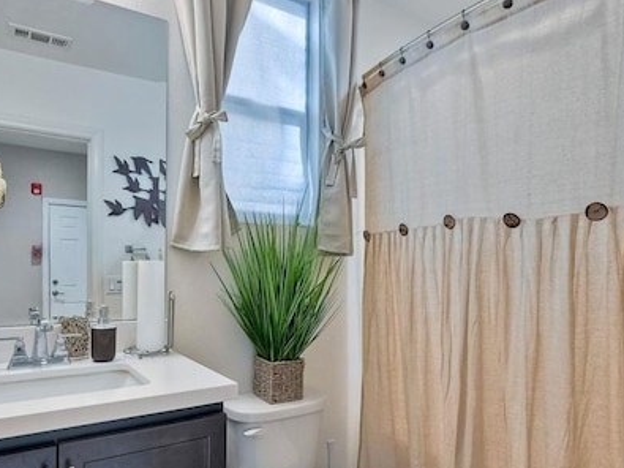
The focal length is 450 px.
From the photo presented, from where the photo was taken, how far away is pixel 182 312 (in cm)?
161

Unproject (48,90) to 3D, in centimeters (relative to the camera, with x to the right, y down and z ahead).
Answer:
(-87, -47, 143)

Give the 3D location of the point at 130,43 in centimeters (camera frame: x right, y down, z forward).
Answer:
(-65, -67, 159)

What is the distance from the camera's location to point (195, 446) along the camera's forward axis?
1.07 meters

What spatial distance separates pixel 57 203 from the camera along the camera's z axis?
1.42 m

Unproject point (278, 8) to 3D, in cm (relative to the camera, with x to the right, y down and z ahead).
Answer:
(-15, -97, 199)

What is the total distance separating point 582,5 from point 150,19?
1.36 metres

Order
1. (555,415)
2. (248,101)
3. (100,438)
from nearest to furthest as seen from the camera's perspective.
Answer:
1. (100,438)
2. (555,415)
3. (248,101)

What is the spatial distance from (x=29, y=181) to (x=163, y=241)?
464 mm

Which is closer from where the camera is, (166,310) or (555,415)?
(555,415)

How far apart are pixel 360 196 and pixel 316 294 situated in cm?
63

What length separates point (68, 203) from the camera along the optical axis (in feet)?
4.71

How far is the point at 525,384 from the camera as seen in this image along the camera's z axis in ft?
4.47

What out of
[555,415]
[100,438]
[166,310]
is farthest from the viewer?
[166,310]

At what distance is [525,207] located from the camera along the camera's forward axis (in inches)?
55.6

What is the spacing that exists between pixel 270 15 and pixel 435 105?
0.82 meters

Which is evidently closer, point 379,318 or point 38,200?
point 38,200

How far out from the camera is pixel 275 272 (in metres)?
1.64

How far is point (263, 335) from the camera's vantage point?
1.66 metres

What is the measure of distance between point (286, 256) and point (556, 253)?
2.84 ft

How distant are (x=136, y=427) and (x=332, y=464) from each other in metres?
1.25

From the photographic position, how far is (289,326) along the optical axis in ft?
5.45
